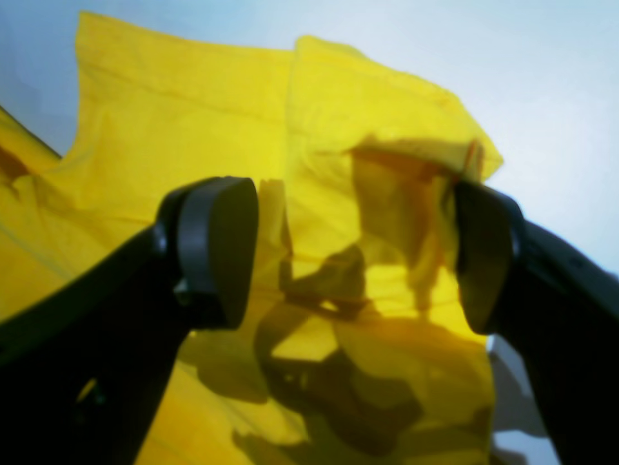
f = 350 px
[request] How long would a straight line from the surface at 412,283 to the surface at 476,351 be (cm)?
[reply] 2.8 cm
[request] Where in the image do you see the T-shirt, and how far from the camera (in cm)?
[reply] 195,128, 13.4 cm
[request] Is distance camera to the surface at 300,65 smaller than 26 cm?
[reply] yes
